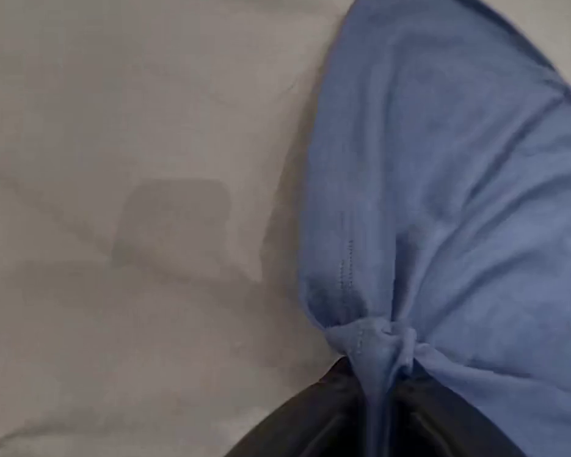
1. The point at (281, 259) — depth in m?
Depth: 0.175 meters.
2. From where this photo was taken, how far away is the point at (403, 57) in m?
Somewhere near 0.222 meters.
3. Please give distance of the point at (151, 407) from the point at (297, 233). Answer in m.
I'd say 0.113 meters.
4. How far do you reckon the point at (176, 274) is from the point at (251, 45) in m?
My estimate is 0.140 meters.
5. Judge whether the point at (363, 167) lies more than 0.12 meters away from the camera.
yes
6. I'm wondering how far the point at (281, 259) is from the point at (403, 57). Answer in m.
About 0.170 meters.
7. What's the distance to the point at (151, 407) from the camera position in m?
Looks like 0.143 meters.
